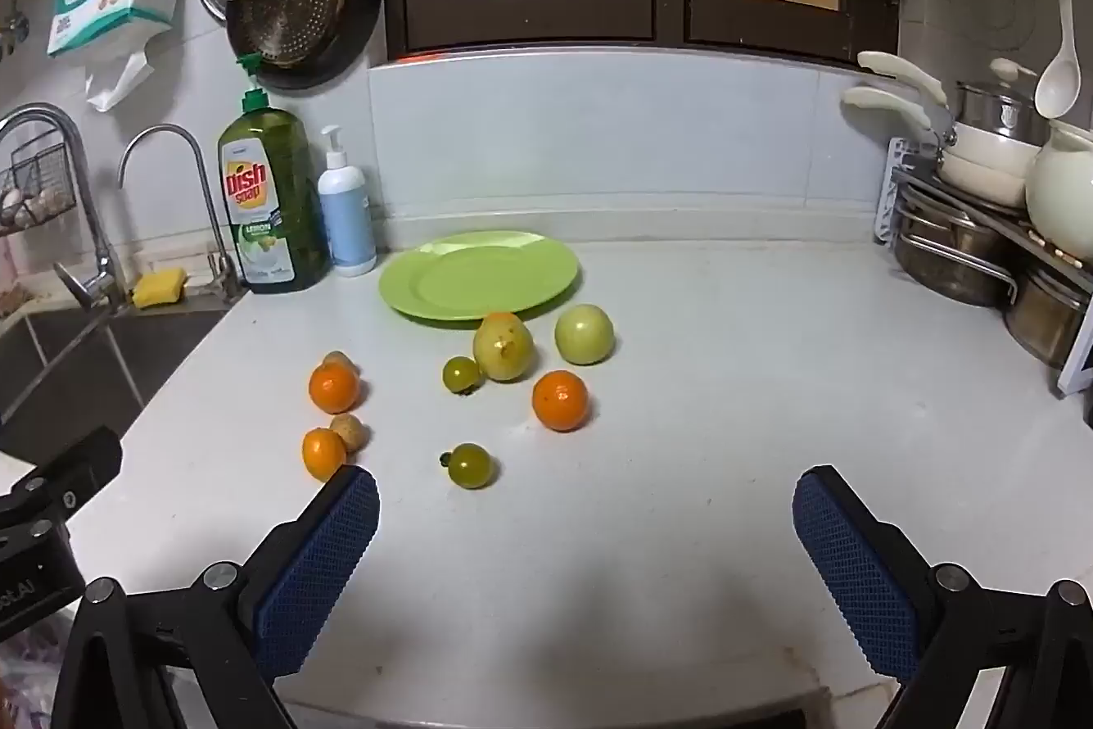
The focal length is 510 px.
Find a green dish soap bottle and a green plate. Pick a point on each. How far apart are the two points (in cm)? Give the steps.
Green dish soap bottle: pixel (267, 174), depth ≈ 47.4 cm
Green plate: pixel (476, 273), depth ≈ 57.2 cm
Gap in the image plane ≈ 26.1 cm
Depth gap = 57.2 − 47.4 = 9.8 cm
Straight-line distance = √(gap in the image plane² + depth gap²) = √(26.1² + 9.8²) = 27.9 cm
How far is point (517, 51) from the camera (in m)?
0.565
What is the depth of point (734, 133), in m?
0.618
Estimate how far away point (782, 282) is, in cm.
56.6
